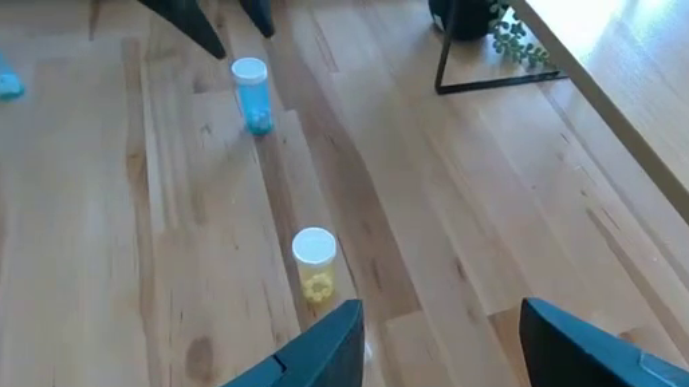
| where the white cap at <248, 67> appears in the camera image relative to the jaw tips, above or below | above |
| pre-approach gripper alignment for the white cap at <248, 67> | left 13.9 centimeters, up 6.4 centimeters |
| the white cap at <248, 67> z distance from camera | 34.6 centimeters |
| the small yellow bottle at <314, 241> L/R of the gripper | left |
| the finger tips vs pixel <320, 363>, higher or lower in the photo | higher |
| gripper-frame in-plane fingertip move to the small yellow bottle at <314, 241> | left 6.9 centimeters, down 3.8 centimeters |
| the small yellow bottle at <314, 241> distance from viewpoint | 26.7 centimeters |
